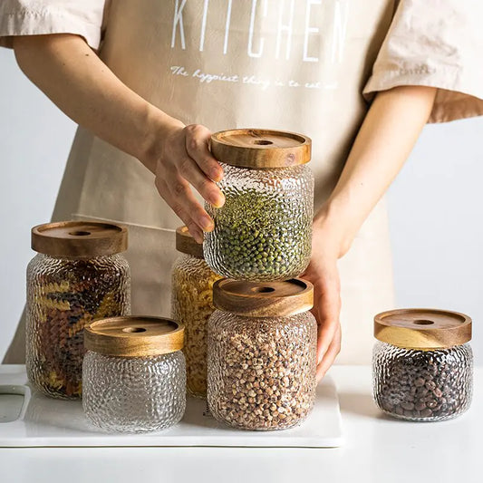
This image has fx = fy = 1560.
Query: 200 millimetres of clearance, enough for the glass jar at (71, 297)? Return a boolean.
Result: True
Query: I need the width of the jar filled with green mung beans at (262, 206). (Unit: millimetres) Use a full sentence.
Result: In reality, the jar filled with green mung beans at (262, 206) is 96 millimetres wide.
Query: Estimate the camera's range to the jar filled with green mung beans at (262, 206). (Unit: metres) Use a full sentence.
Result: The depth of the jar filled with green mung beans at (262, 206) is 1.413 metres.
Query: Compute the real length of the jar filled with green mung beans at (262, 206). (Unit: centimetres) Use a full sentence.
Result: The longest visible dimension of the jar filled with green mung beans at (262, 206) is 13.7 centimetres.
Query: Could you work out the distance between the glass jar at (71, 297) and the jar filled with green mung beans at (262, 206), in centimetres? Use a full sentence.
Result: A string stretched from the glass jar at (71, 297) to the jar filled with green mung beans at (262, 206) would measure 23.3 centimetres.
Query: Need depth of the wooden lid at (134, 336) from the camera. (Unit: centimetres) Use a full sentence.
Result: The wooden lid at (134, 336) appears at a camera distance of 143.0 centimetres.
